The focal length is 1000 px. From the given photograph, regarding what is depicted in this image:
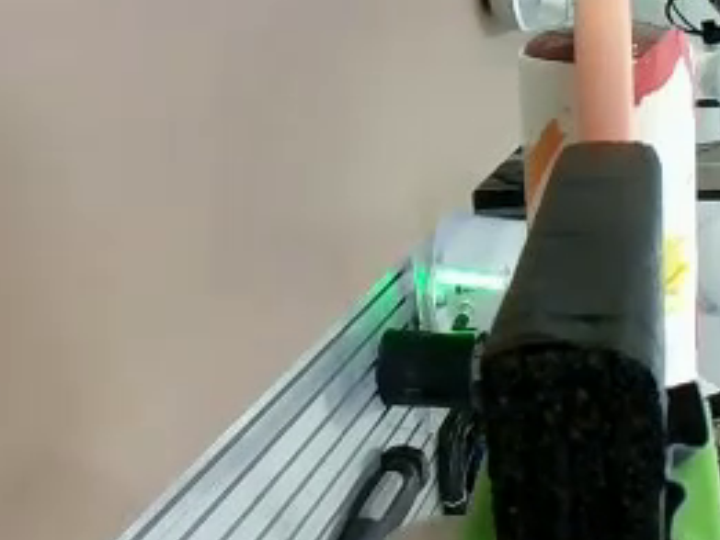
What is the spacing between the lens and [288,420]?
818mm

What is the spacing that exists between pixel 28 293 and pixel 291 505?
544 mm

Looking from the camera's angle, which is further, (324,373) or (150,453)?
(324,373)

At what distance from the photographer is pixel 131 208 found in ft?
1.196

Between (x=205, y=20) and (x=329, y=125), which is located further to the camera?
(x=329, y=125)

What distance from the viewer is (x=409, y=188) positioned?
25.83 inches

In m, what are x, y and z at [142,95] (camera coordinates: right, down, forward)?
(-0.083, -0.064, 0.367)

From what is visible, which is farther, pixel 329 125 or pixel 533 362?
pixel 329 125

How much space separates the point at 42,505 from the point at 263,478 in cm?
46.7

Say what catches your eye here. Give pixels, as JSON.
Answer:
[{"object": "lint roller", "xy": [608, 48]}]

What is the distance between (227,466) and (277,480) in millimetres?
82

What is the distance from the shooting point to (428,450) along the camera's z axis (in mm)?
1086

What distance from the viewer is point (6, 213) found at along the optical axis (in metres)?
0.300

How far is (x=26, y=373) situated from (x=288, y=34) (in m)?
0.234

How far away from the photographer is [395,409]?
105.6cm

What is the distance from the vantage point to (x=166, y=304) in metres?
0.390

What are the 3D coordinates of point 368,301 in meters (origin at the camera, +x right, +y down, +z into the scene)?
(0.007, 0.032, 0.988)

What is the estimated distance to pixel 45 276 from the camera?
1.048ft
